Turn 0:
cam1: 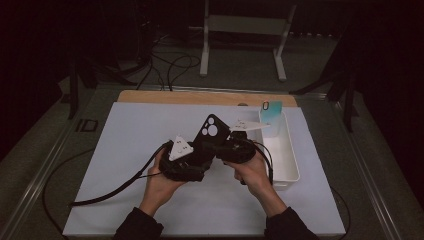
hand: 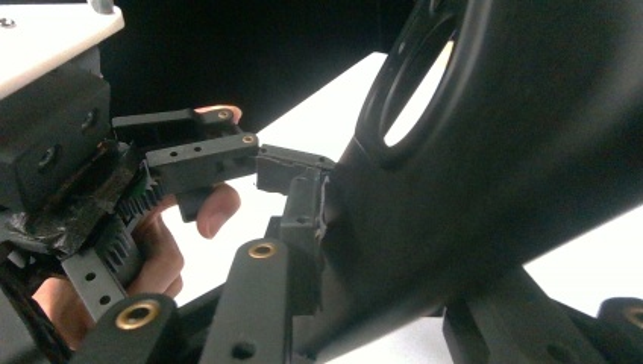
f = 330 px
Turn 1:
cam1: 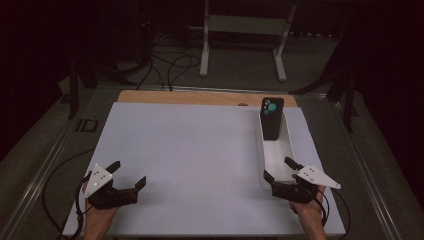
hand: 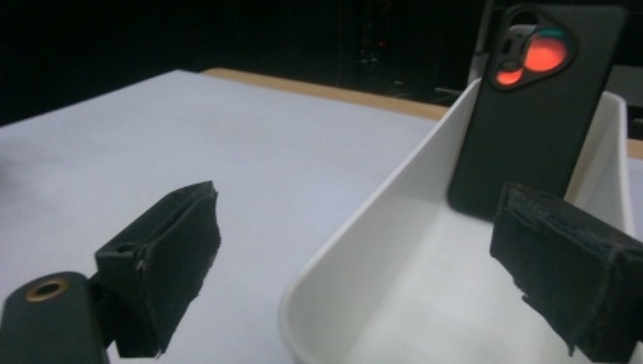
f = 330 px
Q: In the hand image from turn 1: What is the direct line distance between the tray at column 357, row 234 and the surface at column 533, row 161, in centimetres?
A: 17.7
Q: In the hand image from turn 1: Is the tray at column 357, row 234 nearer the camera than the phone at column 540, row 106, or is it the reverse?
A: tray
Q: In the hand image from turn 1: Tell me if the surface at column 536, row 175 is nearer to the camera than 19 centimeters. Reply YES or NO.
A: NO
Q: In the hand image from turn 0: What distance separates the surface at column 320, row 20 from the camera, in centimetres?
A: 112.7
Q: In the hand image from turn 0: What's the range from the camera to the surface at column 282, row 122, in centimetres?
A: 50.4
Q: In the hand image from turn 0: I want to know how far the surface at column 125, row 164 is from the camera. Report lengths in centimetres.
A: 13.0
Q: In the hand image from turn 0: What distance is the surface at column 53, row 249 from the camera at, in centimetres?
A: 10.8
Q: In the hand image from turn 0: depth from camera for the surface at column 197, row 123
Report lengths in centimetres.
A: 15.4
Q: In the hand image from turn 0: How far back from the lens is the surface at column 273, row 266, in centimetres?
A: 6.5
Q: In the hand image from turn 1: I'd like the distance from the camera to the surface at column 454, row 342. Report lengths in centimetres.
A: 18.8
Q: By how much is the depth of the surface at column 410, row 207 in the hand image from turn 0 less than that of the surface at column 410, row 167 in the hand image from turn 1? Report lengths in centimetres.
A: 10.8
